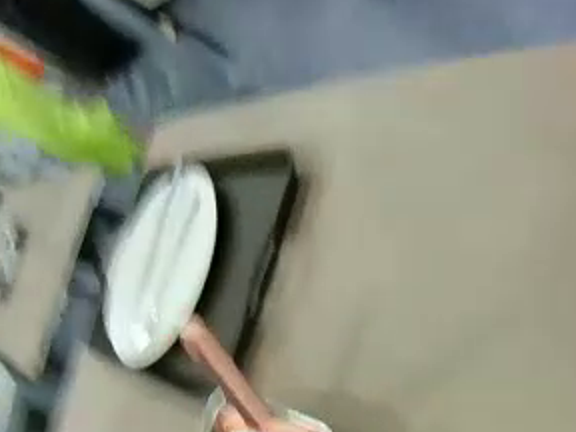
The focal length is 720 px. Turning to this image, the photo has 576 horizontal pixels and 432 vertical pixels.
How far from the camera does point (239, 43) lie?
3135 millimetres

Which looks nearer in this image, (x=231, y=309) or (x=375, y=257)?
(x=375, y=257)

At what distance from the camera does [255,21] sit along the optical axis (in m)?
3.110

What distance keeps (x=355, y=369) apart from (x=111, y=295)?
503 mm

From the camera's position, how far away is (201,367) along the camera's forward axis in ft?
2.577

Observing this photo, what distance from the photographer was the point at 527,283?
0.496m

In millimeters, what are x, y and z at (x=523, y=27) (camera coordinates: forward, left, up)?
(1853, -613, 524)

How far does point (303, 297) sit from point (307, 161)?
0.159 metres

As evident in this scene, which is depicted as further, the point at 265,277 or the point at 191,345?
the point at 265,277

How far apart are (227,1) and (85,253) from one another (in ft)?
6.361

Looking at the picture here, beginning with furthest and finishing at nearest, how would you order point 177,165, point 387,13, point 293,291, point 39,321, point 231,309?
point 387,13
point 39,321
point 177,165
point 231,309
point 293,291

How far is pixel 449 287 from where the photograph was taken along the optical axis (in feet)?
1.813

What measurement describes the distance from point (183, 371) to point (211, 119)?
367mm

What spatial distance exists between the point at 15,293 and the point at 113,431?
1450 millimetres

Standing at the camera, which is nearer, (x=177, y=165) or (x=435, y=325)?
(x=435, y=325)

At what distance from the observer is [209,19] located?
3.543 metres

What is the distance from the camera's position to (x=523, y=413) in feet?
1.498

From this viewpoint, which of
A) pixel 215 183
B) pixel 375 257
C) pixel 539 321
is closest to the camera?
pixel 539 321

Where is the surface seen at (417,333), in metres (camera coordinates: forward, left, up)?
(0.560, -0.101, -0.091)

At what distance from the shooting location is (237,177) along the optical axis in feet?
2.881

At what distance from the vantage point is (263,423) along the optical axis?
56.3cm

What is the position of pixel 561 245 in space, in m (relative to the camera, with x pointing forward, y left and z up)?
(0.485, -0.190, -0.017)

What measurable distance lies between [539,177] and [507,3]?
1583mm
